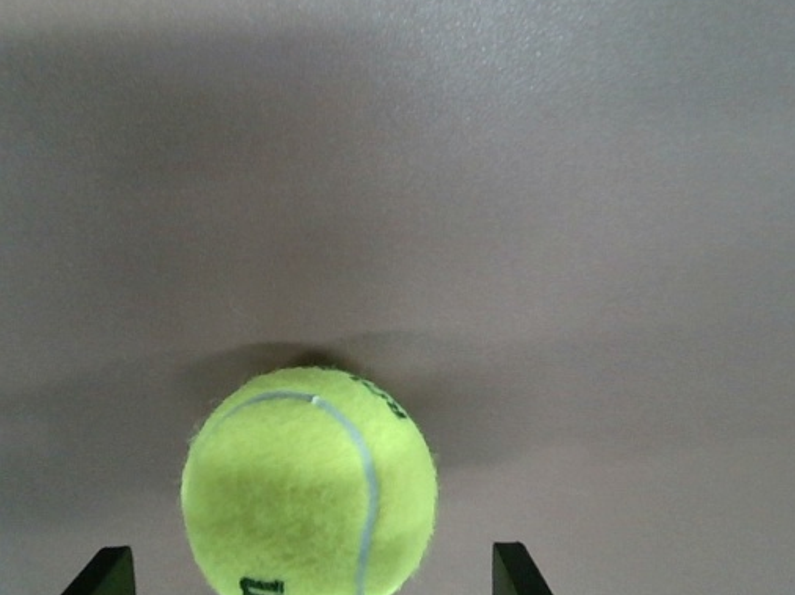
How far is the tennis ball from where the fingertips are?
3.6cm.
